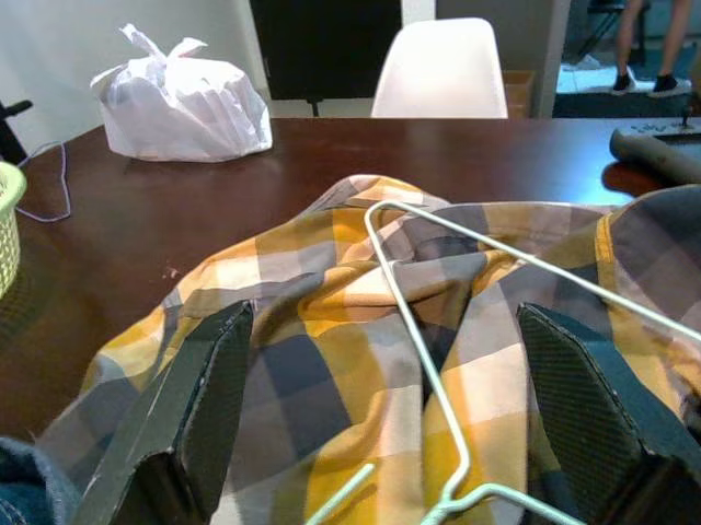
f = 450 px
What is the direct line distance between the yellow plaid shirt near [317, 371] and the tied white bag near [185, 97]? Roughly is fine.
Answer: 51 centimetres.
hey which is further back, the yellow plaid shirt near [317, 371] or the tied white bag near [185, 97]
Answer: The tied white bag.
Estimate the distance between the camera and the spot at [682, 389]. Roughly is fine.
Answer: 20 centimetres.
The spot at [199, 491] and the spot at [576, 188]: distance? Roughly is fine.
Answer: 48 centimetres.
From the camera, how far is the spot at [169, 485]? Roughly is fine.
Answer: 7 centimetres.
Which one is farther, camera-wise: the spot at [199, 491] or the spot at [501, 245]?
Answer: The spot at [501, 245].
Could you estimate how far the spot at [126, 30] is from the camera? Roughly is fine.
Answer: 59 centimetres.
